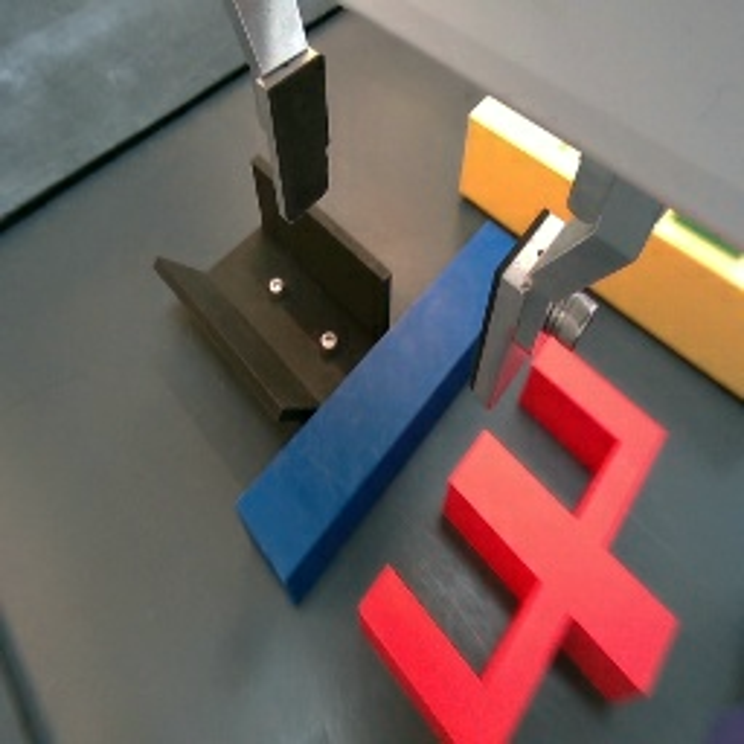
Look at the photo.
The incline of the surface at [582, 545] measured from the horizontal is 0 degrees.
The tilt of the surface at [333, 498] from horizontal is 1 degree.
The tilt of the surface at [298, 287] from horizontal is 0 degrees.
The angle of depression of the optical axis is 56 degrees.
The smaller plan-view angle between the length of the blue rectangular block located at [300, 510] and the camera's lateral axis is 46 degrees.
